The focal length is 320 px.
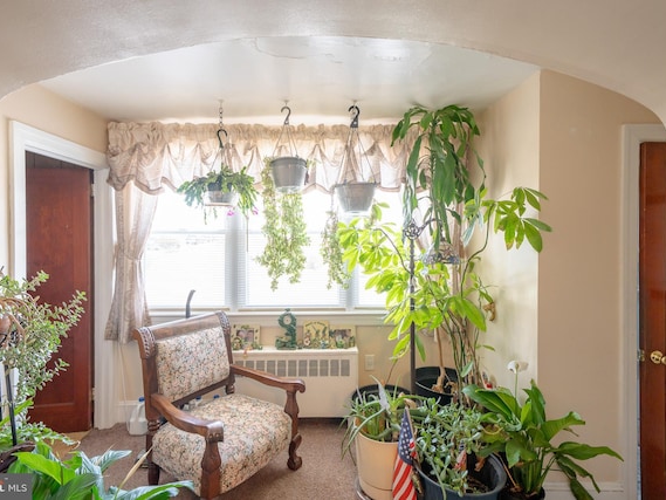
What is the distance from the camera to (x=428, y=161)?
2205mm

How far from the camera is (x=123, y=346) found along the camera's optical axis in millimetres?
2462

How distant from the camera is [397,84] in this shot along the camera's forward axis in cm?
190

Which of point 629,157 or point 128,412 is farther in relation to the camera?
point 128,412

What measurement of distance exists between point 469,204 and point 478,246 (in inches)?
30.6

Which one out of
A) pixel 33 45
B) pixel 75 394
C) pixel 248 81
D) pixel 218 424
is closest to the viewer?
pixel 33 45

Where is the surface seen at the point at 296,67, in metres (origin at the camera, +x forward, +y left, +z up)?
(1.70, 0.19, 0.96)

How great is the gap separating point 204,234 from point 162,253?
37 cm

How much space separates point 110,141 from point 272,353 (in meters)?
1.96

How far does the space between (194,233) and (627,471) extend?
10.3 ft

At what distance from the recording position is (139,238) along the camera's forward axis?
2.41 metres

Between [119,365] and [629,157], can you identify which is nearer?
[629,157]

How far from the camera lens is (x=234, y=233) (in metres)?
2.68

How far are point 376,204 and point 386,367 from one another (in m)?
1.34

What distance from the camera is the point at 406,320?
76.3 inches

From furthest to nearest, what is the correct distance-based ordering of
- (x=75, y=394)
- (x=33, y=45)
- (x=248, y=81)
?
(x=75, y=394)
(x=248, y=81)
(x=33, y=45)

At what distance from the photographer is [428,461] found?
1.55 meters

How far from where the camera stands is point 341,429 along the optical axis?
2.47 meters

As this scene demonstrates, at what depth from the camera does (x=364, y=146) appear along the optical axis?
2.40 m

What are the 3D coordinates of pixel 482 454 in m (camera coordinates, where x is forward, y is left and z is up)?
(1.52, -0.69, -0.95)

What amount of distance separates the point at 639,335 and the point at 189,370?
101 inches

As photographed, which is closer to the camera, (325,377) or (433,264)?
(433,264)

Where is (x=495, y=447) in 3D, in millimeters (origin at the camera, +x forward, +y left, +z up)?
(1529, -757, -924)
